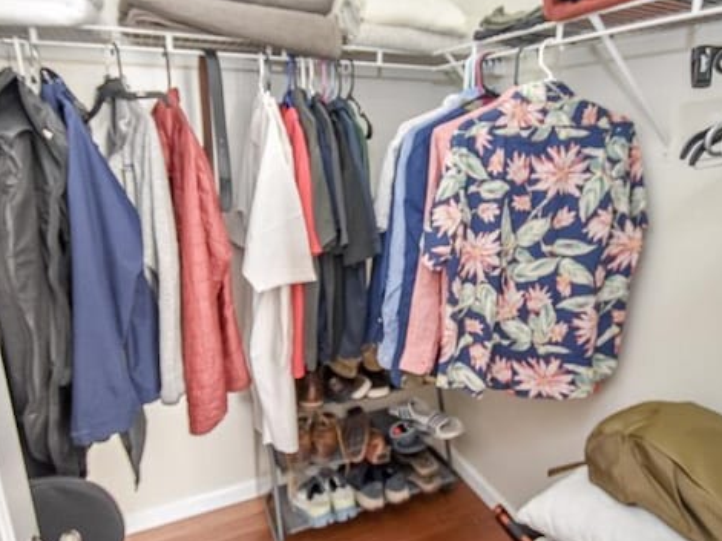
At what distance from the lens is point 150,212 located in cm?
128

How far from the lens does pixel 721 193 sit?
1064 mm

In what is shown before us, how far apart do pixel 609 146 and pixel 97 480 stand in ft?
6.28

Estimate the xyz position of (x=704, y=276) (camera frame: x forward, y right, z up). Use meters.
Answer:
(1.14, 0.81, -0.01)

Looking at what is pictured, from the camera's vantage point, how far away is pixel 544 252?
4.02 feet

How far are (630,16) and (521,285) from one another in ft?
2.15

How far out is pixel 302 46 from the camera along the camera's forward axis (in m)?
1.43

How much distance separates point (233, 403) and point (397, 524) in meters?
0.75

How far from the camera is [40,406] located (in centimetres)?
109

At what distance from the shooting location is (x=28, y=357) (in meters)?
1.06

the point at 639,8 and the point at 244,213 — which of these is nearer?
the point at 639,8

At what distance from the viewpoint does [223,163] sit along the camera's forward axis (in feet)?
4.57

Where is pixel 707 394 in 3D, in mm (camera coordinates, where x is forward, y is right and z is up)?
(1164, 831, -298)

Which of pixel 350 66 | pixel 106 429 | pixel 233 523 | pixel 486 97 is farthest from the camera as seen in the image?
pixel 233 523

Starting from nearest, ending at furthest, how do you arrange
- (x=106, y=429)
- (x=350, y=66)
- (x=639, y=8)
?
(x=639, y=8) → (x=106, y=429) → (x=350, y=66)

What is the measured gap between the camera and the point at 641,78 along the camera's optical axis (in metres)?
1.22

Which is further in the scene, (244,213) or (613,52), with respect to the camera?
(244,213)

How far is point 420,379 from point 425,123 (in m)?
0.97

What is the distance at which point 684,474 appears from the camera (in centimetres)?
89

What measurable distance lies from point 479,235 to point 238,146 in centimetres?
89

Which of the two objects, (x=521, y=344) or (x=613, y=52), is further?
(x=521, y=344)

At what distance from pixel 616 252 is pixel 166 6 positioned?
1.29 m

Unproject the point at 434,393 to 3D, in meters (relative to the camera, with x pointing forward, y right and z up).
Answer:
(2.22, 0.32, -0.53)
